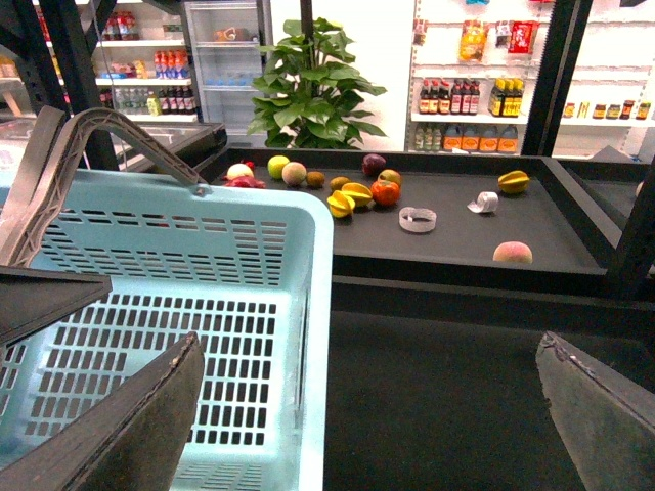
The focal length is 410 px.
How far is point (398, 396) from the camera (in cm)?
62.4
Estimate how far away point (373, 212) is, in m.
1.180
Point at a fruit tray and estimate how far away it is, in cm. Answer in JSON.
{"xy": [569, 234], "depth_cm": 104.2}
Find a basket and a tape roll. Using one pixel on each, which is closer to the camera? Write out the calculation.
Basket: pixel (230, 265), depth ≈ 47.0 cm
Tape roll: pixel (420, 220), depth ≈ 111.6 cm
Compare the depths: 47.0 < 111.6
Answer: basket
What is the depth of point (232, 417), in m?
0.453
